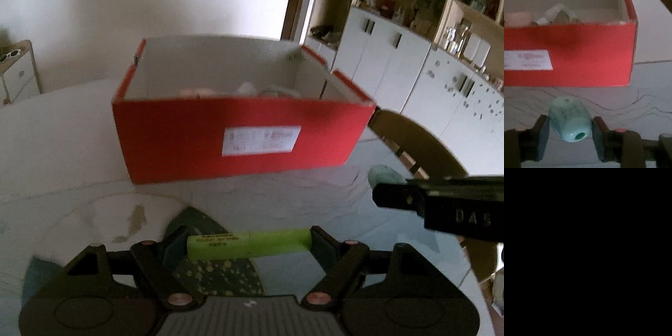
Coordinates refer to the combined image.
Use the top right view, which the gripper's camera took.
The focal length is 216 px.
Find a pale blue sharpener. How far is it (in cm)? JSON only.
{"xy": [569, 123], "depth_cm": 13.7}
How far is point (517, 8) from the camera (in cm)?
44.9
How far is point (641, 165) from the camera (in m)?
0.07
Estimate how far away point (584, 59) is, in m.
0.26
